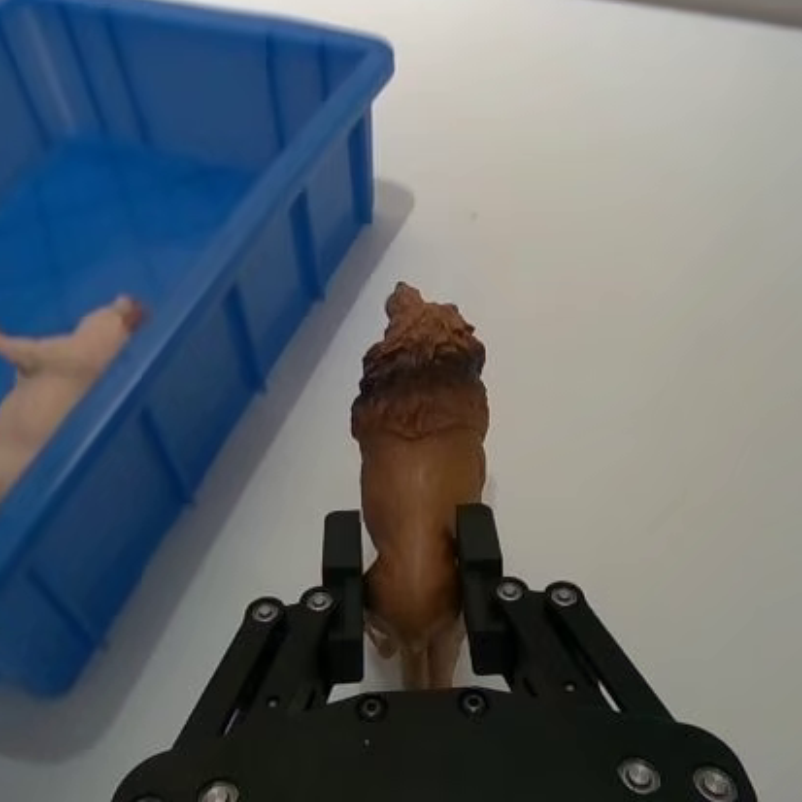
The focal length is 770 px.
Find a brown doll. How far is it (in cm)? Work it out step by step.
Pixel: (418, 424)
Opposite edges: (360, 485), (484, 485)
Apparent span = 484 - 360 = 124 px
Real span ≈ 2.8 cm
Distance = focal length * real span / apparent span = 770 * 2.8 / 124 = 17.4 cm
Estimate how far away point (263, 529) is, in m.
0.230
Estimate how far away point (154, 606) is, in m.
0.215
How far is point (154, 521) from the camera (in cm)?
21.8
